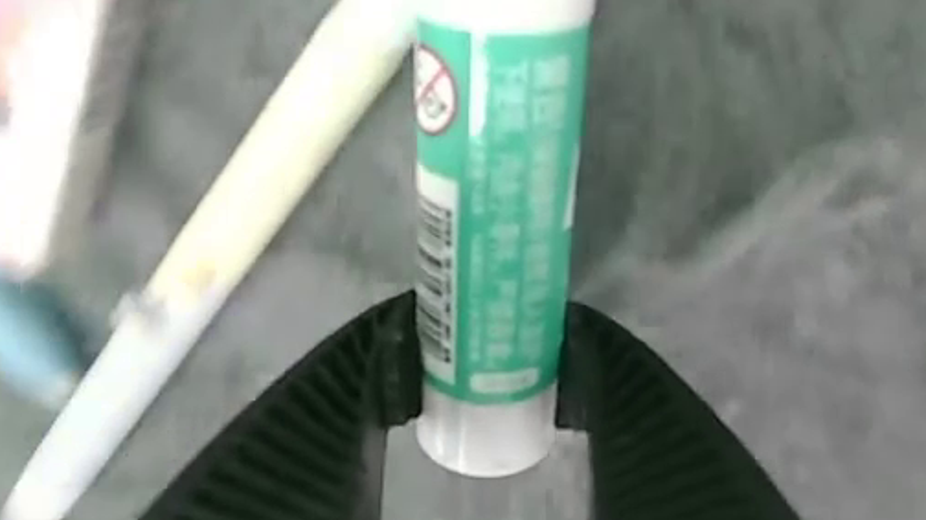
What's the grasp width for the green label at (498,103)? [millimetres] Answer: around 20 millimetres
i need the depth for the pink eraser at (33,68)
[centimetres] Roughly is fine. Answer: around 11 centimetres
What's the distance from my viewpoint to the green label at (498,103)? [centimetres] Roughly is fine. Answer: around 9 centimetres
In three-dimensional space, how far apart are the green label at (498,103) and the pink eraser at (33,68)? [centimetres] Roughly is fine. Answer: around 7 centimetres
